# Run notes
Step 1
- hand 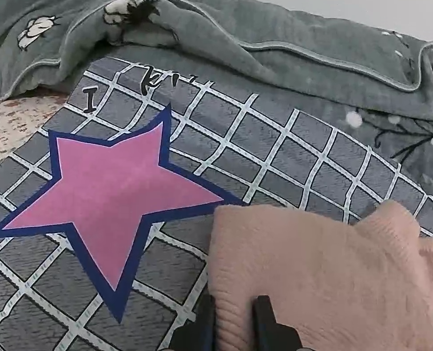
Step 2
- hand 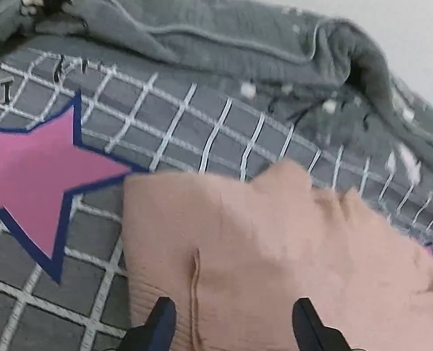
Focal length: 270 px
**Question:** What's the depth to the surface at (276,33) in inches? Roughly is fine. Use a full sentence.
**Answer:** In this image, the depth of the surface at (276,33) is roughly 14 inches.

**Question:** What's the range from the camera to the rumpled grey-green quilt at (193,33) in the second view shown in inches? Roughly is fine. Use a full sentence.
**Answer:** The camera's distance to the rumpled grey-green quilt at (193,33) in the second view shown comes out to 12 inches.

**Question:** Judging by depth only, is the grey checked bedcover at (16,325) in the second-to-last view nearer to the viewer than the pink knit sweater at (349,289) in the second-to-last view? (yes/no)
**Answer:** yes

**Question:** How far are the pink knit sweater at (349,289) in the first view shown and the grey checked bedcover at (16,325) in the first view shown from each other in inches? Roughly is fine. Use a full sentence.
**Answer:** The Euclidean distance from the pink knit sweater at (349,289) in the first view shown to the grey checked bedcover at (16,325) in the first view shown measures 8 inches.

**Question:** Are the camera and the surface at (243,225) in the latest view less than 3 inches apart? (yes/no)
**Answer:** no

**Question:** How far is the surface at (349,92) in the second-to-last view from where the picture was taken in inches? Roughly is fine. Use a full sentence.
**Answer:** The depth at the surface at (349,92) in the second-to-last view is 11 inches.

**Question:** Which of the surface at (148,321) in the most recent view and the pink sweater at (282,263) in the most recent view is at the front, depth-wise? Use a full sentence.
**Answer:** Of the surface at (148,321) in the most recent view and the pink sweater at (282,263) in the most recent view, the lower depth value goes to the surface at (148,321) in the most recent view.

